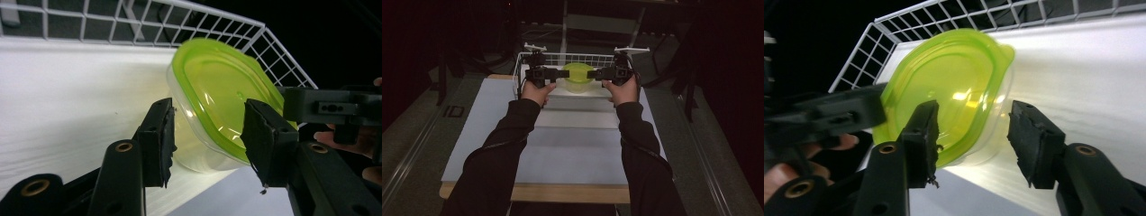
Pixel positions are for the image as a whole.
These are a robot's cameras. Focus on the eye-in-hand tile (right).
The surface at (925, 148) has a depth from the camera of 8 centimetres.
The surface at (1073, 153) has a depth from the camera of 7 centimetres.
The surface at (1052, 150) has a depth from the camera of 8 centimetres.
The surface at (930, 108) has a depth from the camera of 10 centimetres.
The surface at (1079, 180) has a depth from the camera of 6 centimetres.
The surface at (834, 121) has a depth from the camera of 13 centimetres.
